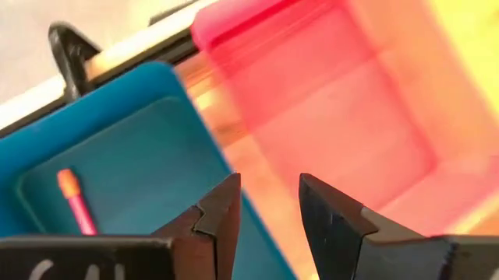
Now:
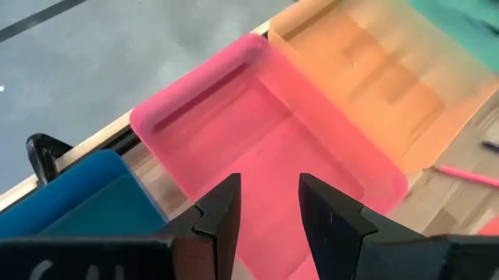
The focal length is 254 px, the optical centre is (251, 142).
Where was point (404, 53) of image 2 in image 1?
out of view
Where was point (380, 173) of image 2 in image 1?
[476, 146]
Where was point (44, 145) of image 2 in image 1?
[71, 41]
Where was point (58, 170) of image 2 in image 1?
[90, 77]
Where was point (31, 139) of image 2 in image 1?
[55, 30]
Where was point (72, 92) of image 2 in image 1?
out of view
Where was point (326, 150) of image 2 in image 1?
[407, 107]
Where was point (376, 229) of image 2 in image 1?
on the gripper
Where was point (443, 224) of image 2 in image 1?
out of view
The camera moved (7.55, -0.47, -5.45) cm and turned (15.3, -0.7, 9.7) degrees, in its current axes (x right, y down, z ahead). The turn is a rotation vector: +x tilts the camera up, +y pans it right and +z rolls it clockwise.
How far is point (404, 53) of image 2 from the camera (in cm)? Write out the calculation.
Match in image 1: out of view, so can't triangulate
Depth ≈ 38.8 cm
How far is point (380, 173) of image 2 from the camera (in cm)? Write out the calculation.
Match in image 1: (476, 146)
Lens distortion: small
Corrected for the turn = (476, 146) rotated by (-15.3, 0.7, -9.7) degrees = (489, 175)
Parallax in x = 489 - 380 = 109 px
Pixels from centre = 489 - 251 = 238 px
Depth = (focal length × move right - pixels from centre × move ahead) / parallax = (254 × 7.55 - 238 × (-5.45)) / 109 = (1917.7 - (-1297.1)) / 109 = 3214.8 / 109 = 29.5 cm
